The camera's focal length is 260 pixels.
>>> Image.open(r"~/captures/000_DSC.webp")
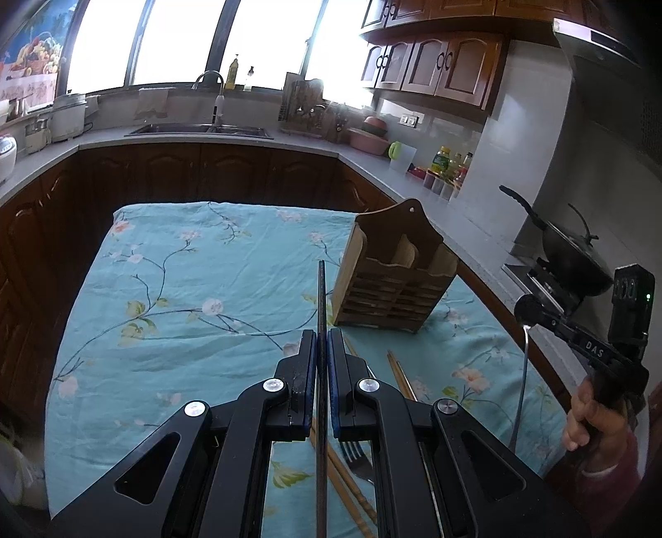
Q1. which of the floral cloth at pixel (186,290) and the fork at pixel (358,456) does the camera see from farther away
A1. The floral cloth.

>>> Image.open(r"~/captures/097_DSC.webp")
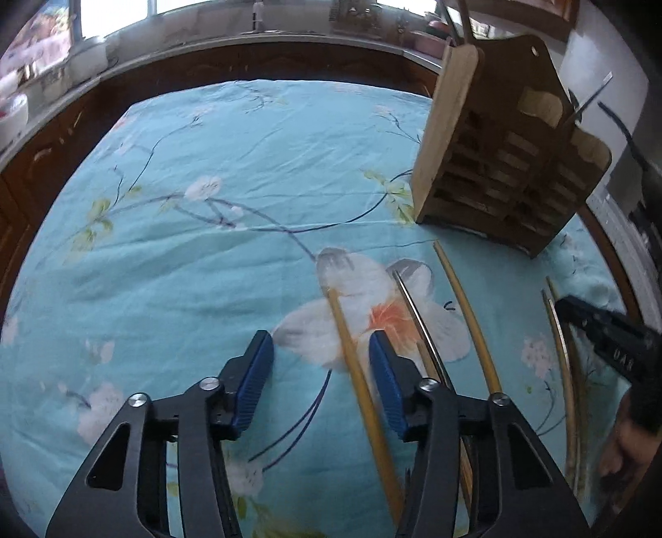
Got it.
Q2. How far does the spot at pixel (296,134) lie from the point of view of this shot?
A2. 25.5 cm.

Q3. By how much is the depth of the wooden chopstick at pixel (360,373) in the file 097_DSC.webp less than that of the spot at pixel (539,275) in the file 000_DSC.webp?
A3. 46.4 cm.

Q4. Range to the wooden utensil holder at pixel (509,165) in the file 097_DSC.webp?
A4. 13.0 cm.

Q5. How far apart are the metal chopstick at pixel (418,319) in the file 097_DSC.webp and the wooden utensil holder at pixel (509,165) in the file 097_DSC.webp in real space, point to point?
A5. 12.7 cm.

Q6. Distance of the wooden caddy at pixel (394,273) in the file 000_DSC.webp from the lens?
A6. 32.4 cm.

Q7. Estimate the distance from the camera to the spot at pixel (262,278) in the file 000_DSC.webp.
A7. 42.1 cm.

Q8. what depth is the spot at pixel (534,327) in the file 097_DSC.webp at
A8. 15.1 cm.

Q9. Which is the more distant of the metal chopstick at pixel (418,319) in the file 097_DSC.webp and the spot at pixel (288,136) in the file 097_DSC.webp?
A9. The spot at pixel (288,136) in the file 097_DSC.webp.

